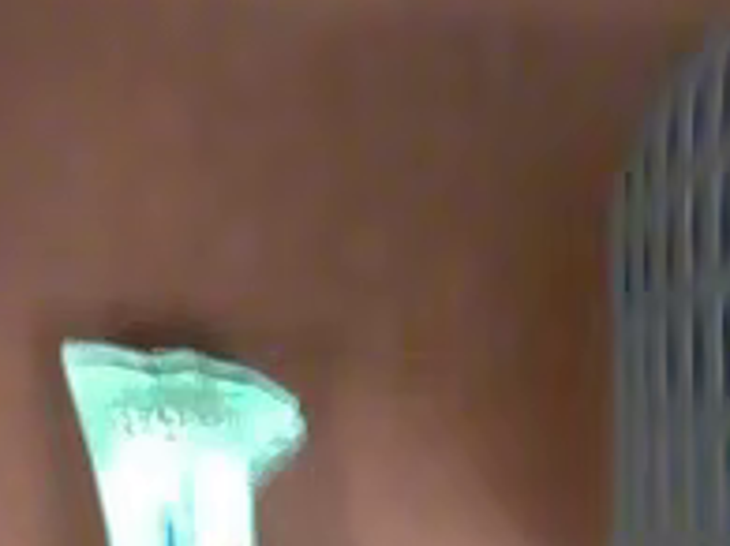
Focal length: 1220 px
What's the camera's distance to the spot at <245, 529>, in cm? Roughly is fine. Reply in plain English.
The camera is separated from the spot at <245, 529> by 42 centimetres.
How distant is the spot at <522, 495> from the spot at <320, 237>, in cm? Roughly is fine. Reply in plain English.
The spot at <320, 237> and the spot at <522, 495> are 12 centimetres apart.
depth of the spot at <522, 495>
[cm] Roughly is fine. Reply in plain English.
Looking through the camera, the spot at <522, 495> is about 48 centimetres away.
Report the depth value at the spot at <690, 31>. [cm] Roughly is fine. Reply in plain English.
Measured from the camera, the spot at <690, 31> is 52 centimetres away.
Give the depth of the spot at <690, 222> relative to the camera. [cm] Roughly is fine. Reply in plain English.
The spot at <690, 222> sits 40 centimetres from the camera.
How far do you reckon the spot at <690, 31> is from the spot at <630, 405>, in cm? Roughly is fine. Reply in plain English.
A straight line from the spot at <690, 31> to the spot at <630, 405> would be 16 centimetres long.
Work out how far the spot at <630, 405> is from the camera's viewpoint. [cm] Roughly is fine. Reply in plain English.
The spot at <630, 405> appears at a camera distance of 46 centimetres.
